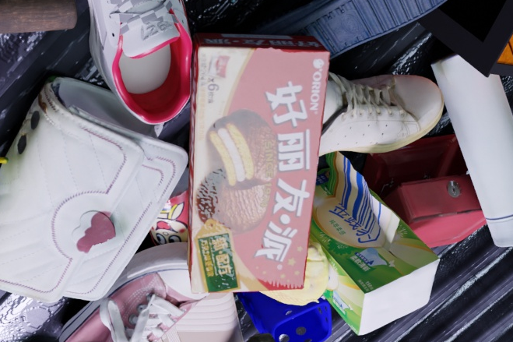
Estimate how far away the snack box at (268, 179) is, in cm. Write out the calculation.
Edge pixels: (263, 34), (250, 291)
Physical size ≈ 23.7 cm
Size in pixels = √((263 - 250)² + (291 - 34)²) = 257 px
Focal length ≈ 710 px
Depth = focal length · physical size / size in pixels = 710 · 23.7 / 257 = 65.5 cm
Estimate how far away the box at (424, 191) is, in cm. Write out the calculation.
Edge pixels: (405, 146), (442, 246)
Physical size ≈ 13.6 cm
Size in pixels = √((442 - 405)² + (246 - 146)²) = 107 px
Depth = focal length · physical size / size in pixels = 710 · 13.6 / 107 = 90.2 cm
